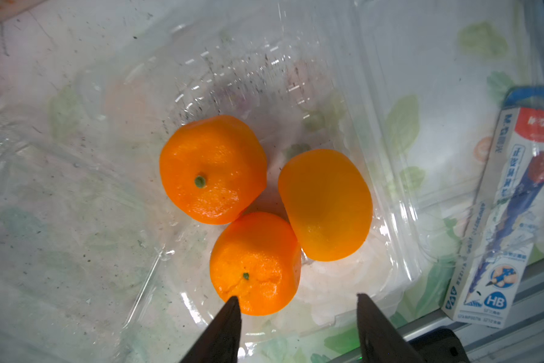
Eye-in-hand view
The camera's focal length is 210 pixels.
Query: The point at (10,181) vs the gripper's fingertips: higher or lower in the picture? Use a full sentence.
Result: The point at (10,181) is higher in the picture.
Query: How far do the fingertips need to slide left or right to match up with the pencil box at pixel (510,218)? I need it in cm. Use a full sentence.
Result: With respect to the gripper tips, the lateral displacement of the pencil box at pixel (510,218) is 18.4 cm right.
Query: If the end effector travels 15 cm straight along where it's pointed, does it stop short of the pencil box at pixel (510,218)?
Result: No
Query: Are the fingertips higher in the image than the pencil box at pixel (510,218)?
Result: No.
